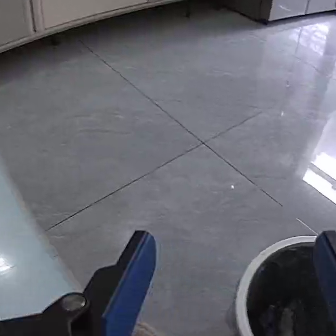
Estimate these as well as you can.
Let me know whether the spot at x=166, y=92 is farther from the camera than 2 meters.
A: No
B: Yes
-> A
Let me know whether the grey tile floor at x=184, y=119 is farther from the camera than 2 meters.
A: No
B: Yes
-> A
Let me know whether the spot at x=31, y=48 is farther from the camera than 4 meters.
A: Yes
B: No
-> B
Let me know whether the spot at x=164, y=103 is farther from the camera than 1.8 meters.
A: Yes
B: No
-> B
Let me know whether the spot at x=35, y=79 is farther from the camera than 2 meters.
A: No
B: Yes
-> A
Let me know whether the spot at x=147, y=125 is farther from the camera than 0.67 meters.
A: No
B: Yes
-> B
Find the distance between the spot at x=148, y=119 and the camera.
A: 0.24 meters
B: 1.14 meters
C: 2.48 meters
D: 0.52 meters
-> B
